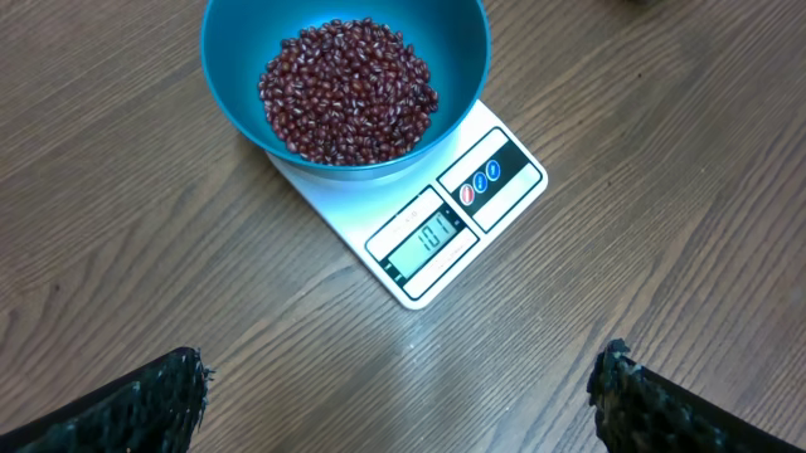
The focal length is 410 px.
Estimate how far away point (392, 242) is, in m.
0.292
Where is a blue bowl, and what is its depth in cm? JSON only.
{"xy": [443, 25], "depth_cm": 28.3}
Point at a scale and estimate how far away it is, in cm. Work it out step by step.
Pixel: (421, 218)
Edges: (341, 237), (485, 105)
Apparent span = sqrt((485 - 341)^2 + (237 - 105)^2) = 195 px
Actual span: about 15.1 cm
Depth = focal length * actual span / apparent span = 410 * 15.1 / 195 = 31.7 cm
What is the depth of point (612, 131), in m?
0.349
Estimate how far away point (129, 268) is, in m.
0.295
